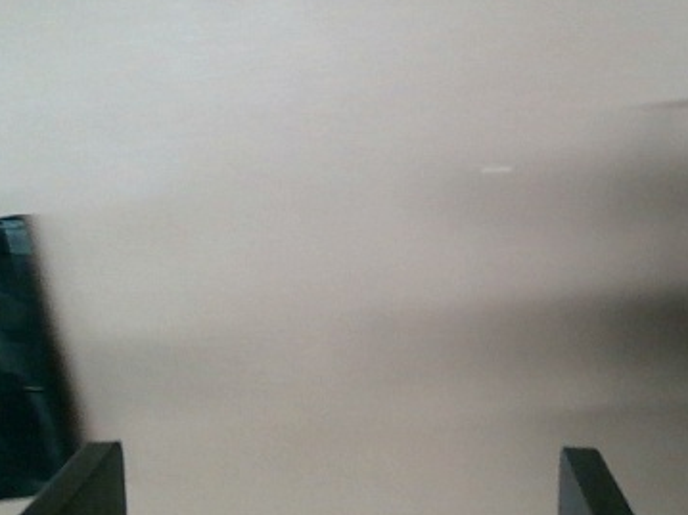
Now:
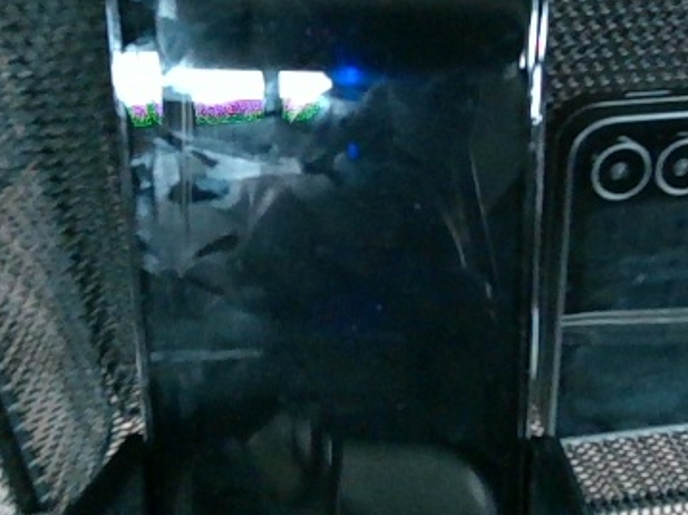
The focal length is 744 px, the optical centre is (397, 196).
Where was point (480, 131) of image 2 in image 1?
out of view
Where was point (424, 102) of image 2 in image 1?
out of view
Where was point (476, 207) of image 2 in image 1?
out of view
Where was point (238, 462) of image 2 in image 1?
out of view
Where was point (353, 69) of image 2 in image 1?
out of view
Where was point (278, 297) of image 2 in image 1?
out of view
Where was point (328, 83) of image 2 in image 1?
out of view
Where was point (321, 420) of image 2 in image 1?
out of view
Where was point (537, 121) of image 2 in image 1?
out of view
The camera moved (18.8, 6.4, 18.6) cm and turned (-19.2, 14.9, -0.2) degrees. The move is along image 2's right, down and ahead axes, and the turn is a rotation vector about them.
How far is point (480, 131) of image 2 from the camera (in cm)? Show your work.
Match in image 1: out of view, so can't triangulate
Estimated depth ≈ 12.0 cm
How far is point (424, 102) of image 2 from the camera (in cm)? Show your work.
Match in image 1: out of view, so can't triangulate
Estimated depth ≈ 11.8 cm
